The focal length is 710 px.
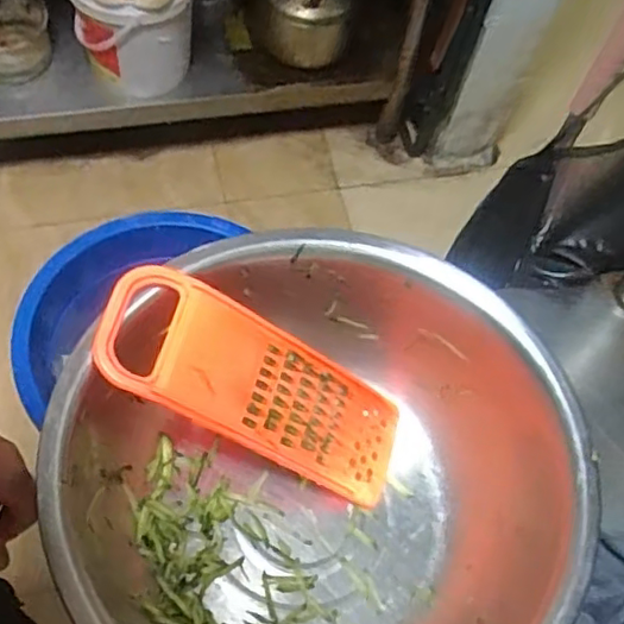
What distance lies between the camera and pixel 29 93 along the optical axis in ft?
5.12

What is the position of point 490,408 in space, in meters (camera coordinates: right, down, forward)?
(0.130, 0.074, 0.530)

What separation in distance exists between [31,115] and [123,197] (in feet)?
0.85

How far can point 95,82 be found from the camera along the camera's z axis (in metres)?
1.65

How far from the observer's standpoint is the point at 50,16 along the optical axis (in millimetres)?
1655

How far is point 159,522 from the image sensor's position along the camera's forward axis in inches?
19.61

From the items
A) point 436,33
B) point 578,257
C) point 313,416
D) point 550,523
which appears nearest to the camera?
point 550,523

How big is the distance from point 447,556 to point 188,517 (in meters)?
0.20

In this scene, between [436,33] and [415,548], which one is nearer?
[415,548]

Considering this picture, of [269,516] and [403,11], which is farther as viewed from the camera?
[403,11]

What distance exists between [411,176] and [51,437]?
5.268 ft

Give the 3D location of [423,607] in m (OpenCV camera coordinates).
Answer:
(0.082, 0.216, 0.494)

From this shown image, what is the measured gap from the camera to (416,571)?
51.0cm

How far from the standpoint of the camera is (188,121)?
173.2cm

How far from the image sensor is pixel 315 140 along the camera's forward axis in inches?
75.59

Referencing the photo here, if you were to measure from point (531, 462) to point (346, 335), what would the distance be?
17.0 cm

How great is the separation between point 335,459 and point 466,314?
0.450 feet

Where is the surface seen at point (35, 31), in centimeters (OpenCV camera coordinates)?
(-61.8, -60.4, 166.3)

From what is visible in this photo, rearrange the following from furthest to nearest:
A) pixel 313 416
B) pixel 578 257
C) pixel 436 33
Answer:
pixel 436 33
pixel 578 257
pixel 313 416

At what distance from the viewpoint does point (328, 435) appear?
1.683 feet

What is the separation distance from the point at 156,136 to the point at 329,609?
4.719 feet

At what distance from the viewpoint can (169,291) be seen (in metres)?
0.47

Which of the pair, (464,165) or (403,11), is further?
(464,165)
